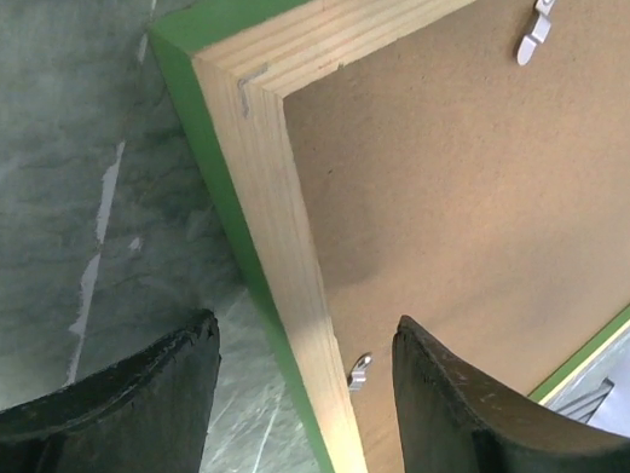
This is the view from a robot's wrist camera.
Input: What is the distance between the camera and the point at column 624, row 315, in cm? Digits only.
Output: 39.4
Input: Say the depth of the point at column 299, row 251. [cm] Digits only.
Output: 12.9
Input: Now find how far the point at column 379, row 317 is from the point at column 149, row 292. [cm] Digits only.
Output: 8.3
